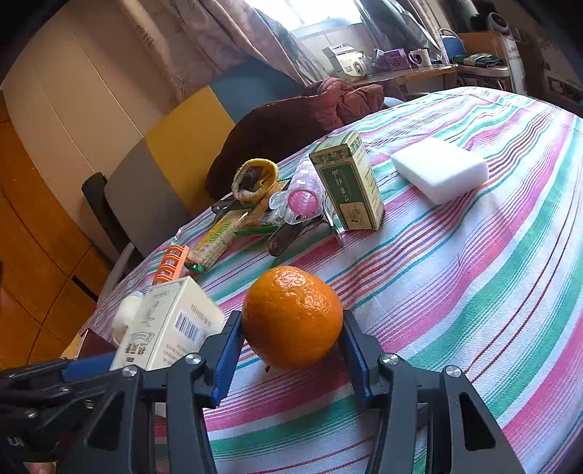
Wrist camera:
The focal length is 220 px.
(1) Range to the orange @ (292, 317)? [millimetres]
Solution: About 91 millimetres from the camera.
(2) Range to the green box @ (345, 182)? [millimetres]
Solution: About 146 millimetres from the camera.
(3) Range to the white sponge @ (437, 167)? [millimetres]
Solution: About 137 millimetres from the camera.
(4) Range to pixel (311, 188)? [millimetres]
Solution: About 169 millimetres from the camera.
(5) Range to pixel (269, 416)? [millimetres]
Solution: About 99 millimetres from the camera.
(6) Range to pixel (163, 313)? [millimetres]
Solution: About 122 millimetres from the camera.
